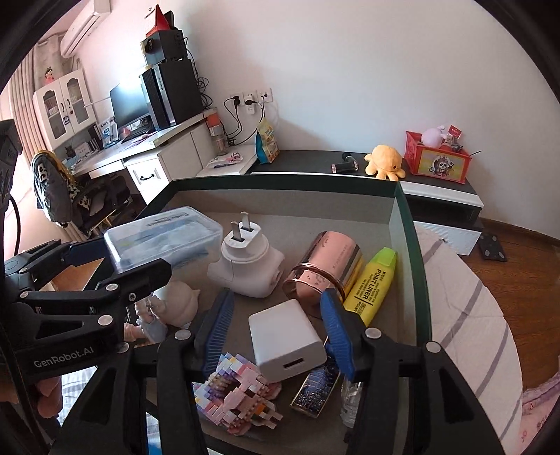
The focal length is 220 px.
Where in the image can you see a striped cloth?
(466, 315)

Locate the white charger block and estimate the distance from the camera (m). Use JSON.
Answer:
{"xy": [285, 340], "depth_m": 0.119}

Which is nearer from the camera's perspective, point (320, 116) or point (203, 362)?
point (203, 362)

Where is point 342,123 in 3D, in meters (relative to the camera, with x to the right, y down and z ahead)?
(0.353, -0.622, 0.994)

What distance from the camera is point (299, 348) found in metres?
0.111

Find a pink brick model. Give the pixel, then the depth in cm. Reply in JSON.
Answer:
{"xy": [238, 396], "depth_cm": 10.3}

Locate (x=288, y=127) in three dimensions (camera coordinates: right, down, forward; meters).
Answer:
(0.069, -0.632, 1.104)

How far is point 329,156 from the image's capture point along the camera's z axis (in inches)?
41.62

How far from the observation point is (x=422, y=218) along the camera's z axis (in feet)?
2.702

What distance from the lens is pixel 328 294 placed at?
108 millimetres

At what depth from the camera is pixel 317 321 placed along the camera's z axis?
153 millimetres

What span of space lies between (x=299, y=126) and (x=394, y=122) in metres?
0.525

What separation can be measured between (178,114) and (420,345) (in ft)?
4.003

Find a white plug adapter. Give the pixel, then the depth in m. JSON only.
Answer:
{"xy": [245, 266], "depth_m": 0.155}

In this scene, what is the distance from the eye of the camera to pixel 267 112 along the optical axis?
1.064 metres

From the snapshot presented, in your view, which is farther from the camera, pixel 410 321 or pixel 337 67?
pixel 337 67

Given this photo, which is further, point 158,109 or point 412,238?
point 158,109

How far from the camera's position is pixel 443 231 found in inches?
31.35

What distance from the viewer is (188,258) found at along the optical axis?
151 mm

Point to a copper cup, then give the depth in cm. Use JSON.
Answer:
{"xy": [326, 266], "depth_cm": 14.3}

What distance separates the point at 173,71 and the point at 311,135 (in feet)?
2.780

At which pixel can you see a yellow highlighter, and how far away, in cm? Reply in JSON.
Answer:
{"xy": [375, 284], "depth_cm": 14.6}

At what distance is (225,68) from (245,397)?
136.3 cm
